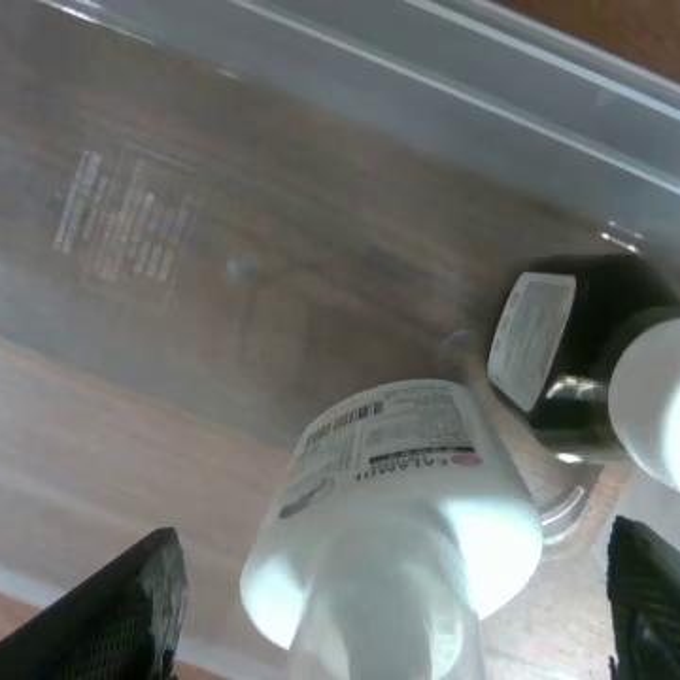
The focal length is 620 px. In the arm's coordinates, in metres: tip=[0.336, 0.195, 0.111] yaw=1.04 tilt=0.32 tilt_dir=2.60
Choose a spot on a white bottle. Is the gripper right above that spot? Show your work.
White bottle: at (397, 550)
Where the gripper would land: (371, 496)
Gap right in the picture ≈ 0.004 m
Gap up in the picture ≈ -0.006 m
Picture right, in the arm's axes = (cos(yaw), sin(yaw)) = (cos(1.04), sin(1.04)) = (0.506, 0.862)
Picture up, in the arm's axes = (-sin(yaw), cos(yaw)) = (-0.862, 0.506)
Move = gap right * picture right + gap up * picture up = 0.004 * (0.506, 0.862) + (-0.006) * (-0.862, 0.506) = (0.007, 0.000) m
New position = tip + move = (0.336, 0.195) + (0.007, 0.000) = (0.343, 0.195) m
Length of the move = sqrt(0.007^2 + 0.000^2) = 0.007 m
Lined up (within 0.02 m)? 0.007 < 0.02, so yes
